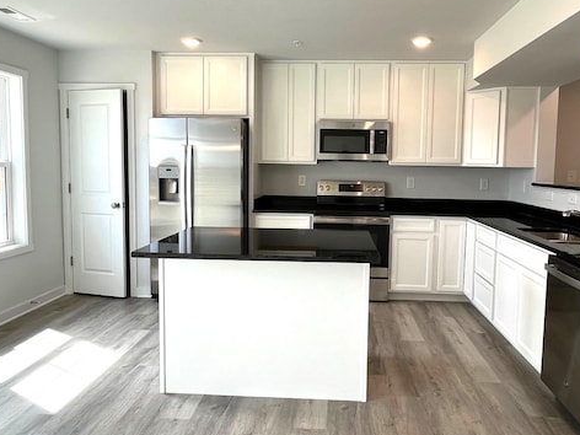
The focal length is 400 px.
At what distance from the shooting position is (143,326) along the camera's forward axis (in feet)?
11.4

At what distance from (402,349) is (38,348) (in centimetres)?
265

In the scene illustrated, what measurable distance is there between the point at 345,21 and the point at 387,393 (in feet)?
8.45

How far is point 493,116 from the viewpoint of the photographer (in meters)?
3.79

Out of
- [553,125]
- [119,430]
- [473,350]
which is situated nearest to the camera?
[119,430]

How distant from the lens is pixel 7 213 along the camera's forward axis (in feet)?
12.2

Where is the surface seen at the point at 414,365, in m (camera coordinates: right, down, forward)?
(0.86, 1.01, 2.75)

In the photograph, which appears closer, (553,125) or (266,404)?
(266,404)

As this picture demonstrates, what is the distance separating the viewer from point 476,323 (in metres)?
3.48

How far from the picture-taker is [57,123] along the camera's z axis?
4.09 m

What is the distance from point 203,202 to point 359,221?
153 cm

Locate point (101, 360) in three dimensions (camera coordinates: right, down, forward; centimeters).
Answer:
(-127, 97, 289)

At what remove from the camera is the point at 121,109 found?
3.97m

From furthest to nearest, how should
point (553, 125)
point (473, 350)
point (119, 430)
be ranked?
point (553, 125)
point (473, 350)
point (119, 430)

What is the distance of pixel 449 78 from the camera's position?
397 cm

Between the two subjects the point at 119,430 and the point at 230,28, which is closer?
the point at 119,430

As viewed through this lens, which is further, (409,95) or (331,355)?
(409,95)

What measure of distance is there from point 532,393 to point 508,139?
235 centimetres

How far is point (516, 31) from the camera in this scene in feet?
8.10

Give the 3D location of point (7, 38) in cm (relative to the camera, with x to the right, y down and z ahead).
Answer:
(-235, -151, 348)

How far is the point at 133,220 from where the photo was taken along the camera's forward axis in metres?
4.17

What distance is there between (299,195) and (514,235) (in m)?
2.41

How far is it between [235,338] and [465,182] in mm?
3280
